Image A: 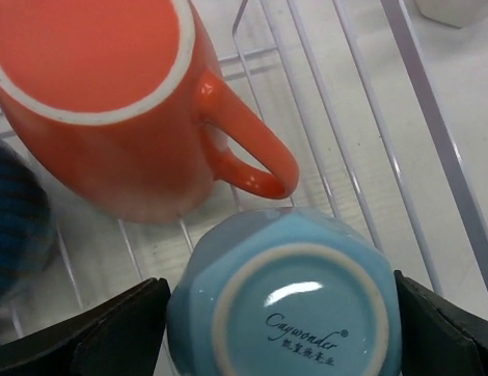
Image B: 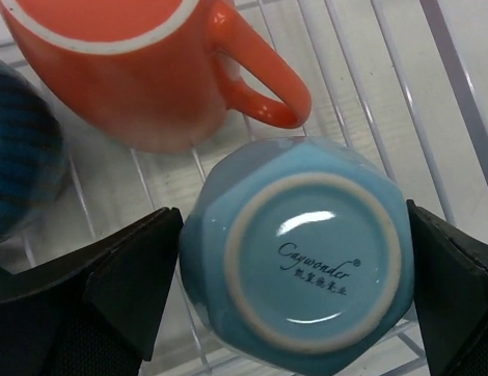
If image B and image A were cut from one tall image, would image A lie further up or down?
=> up
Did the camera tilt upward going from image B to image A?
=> yes
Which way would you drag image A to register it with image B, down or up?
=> up
